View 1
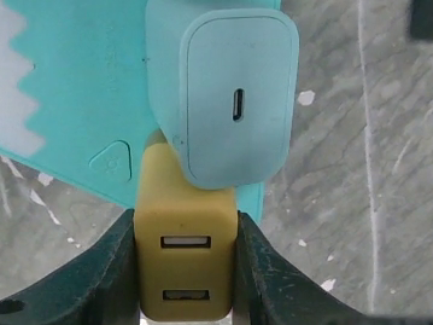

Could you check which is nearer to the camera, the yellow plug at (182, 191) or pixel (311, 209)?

yellow plug at (182, 191)

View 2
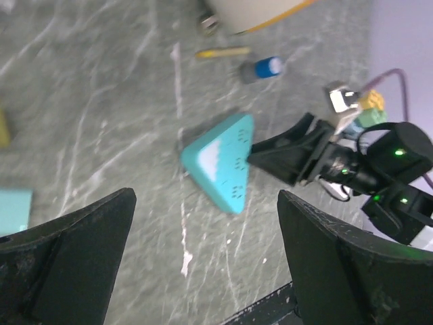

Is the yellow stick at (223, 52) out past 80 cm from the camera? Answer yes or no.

no

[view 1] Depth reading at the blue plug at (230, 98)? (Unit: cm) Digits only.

10.5

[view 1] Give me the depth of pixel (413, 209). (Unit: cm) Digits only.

23.1

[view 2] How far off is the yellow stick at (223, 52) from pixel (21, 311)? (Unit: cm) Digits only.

39.2

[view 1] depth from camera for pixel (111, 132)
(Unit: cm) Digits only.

14.8

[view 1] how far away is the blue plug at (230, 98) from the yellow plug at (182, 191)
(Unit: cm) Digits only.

2.9

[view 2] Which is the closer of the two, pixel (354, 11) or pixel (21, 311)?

pixel (21, 311)

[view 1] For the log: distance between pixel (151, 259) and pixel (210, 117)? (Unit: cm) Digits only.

4.0

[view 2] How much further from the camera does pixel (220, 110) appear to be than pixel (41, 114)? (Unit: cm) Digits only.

14.2

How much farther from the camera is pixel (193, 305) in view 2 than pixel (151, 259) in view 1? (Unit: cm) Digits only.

27.8

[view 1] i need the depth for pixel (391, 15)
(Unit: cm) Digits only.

20.0

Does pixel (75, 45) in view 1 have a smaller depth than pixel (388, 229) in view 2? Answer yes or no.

yes

